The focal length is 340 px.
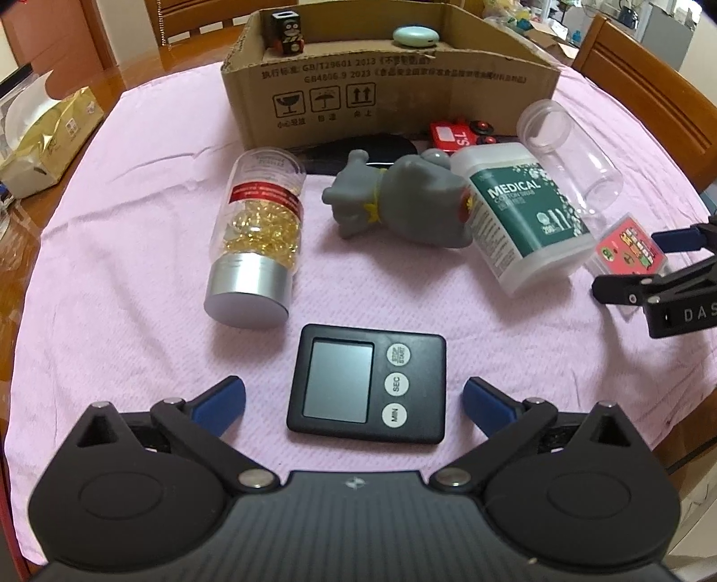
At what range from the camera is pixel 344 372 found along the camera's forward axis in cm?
14.3

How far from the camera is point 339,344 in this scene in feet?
0.491

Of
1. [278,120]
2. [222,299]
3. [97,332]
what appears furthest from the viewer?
[278,120]

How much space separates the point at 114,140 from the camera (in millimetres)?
255

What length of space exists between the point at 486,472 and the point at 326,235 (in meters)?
0.154

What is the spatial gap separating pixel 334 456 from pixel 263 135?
0.668 ft

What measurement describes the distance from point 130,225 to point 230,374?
142mm

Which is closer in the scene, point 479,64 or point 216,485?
point 216,485

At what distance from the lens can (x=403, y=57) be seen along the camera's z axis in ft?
0.553

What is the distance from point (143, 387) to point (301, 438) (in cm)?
8.8

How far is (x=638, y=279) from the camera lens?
13.2 centimetres

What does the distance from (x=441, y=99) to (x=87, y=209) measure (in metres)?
0.294

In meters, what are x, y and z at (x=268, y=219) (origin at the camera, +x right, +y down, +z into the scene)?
(-0.039, -0.037, 0.145)

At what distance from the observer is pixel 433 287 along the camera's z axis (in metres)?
0.173

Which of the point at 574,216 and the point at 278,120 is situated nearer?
the point at 574,216

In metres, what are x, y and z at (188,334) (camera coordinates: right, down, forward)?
(-0.087, 0.018, 0.158)

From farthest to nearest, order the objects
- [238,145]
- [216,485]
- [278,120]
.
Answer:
[238,145] → [278,120] → [216,485]

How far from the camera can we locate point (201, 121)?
253 millimetres

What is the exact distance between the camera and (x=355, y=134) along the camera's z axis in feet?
0.719

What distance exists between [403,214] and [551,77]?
18.5cm

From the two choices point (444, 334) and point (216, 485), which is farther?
point (444, 334)

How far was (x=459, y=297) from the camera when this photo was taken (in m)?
0.171

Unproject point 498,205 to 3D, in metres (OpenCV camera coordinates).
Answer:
(0.072, -0.048, 0.152)
